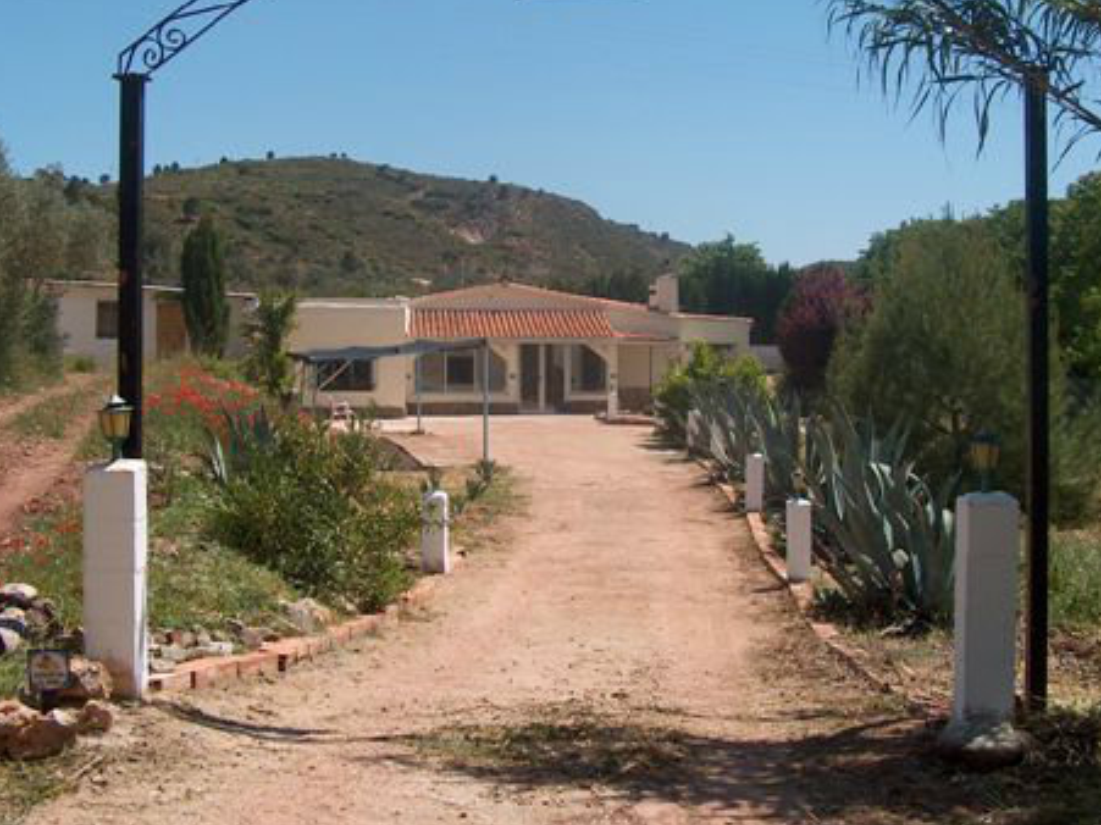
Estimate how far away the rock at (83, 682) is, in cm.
637.9
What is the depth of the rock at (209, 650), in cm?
794.1
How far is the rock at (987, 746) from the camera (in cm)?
589.8
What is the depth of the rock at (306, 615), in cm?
933.6
